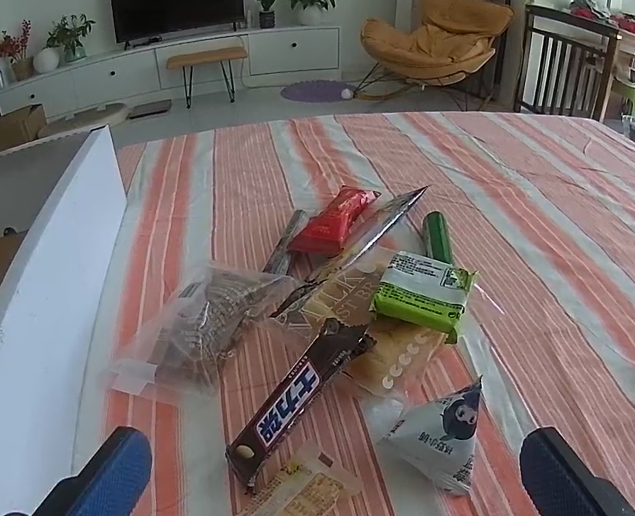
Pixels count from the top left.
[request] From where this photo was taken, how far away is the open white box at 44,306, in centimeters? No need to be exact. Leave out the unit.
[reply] 23
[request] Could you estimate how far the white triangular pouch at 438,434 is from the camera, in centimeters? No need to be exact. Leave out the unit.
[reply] 19
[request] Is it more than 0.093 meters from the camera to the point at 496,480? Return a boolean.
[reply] true
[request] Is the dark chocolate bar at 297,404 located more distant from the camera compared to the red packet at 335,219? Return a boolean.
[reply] false
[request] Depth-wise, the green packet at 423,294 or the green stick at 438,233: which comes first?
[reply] green packet
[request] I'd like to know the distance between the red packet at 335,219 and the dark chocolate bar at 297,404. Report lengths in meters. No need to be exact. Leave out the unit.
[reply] 0.19
